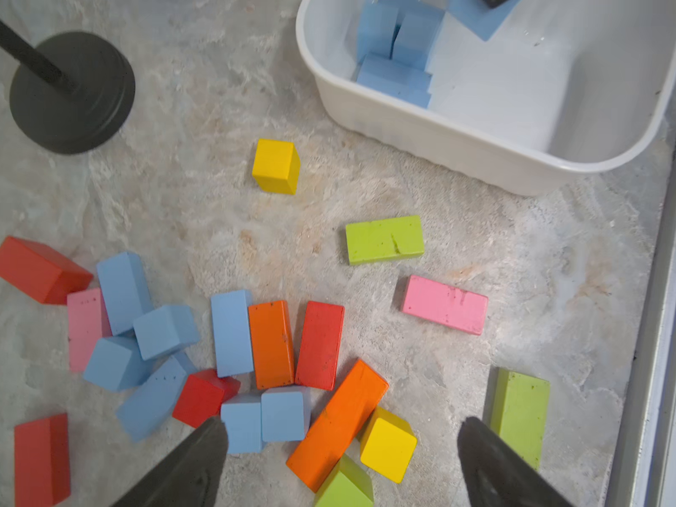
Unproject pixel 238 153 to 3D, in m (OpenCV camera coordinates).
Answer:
(-0.088, -0.083, 0.259)

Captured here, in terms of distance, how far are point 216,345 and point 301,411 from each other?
0.079 metres

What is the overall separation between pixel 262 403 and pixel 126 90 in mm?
285

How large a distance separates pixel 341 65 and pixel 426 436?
297mm

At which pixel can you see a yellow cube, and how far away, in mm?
[276,167], 222 mm

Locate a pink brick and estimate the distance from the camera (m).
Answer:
(444, 304), 0.208 m

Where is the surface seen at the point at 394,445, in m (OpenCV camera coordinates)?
(0.037, 0.117, 0.179)

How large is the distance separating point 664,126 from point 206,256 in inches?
15.66

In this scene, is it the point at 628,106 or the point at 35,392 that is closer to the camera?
the point at 628,106

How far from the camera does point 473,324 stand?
0.204 m

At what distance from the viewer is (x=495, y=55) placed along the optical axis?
0.843ft

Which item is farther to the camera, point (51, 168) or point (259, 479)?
point (51, 168)

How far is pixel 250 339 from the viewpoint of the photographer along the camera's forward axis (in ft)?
0.702

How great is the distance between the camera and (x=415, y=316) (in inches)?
8.70

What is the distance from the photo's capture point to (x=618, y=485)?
19.1 cm

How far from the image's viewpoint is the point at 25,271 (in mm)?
222

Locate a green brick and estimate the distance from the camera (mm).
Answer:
(383,239), 220 mm

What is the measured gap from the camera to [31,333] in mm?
241

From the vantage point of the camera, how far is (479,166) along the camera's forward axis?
21.3cm

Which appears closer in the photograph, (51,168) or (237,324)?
(237,324)
